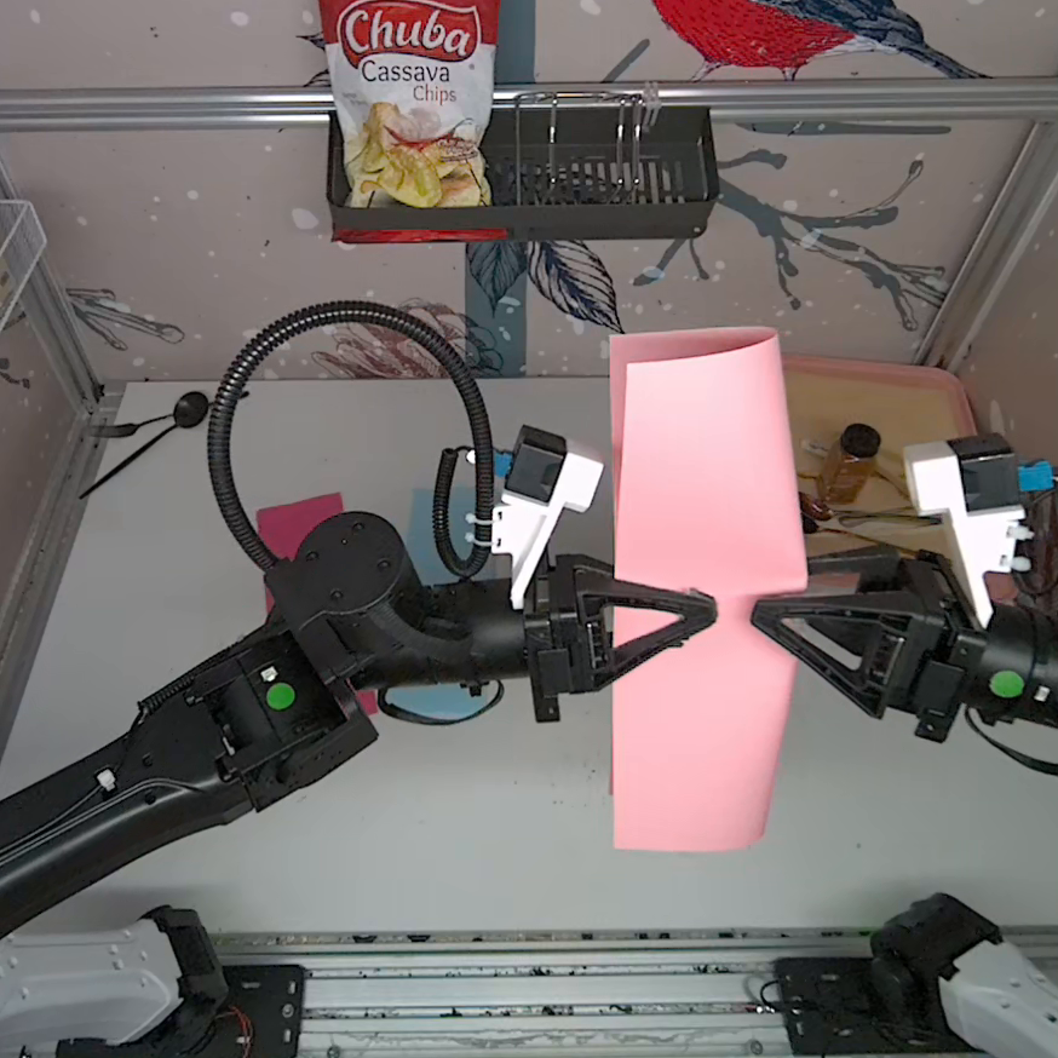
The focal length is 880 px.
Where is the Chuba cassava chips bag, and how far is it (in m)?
(409, 50), 0.833 m
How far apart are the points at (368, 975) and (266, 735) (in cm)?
44.2
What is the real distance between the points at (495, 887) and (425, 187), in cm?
67.4
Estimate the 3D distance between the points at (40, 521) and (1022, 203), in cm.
127.4
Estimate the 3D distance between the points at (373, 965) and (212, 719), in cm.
44.5
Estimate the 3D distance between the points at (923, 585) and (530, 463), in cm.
21.5
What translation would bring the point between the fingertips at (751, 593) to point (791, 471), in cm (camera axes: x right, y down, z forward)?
0.9, -6.9, -3.7
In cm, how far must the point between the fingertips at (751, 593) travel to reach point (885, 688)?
8.2
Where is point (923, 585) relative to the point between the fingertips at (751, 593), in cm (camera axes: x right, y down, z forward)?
7.8, -1.0, -3.5
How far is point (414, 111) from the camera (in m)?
0.85
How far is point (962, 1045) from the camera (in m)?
0.63
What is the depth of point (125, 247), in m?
1.13
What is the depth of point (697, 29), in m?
0.93
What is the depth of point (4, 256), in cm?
86.3
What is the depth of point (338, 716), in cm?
48.1
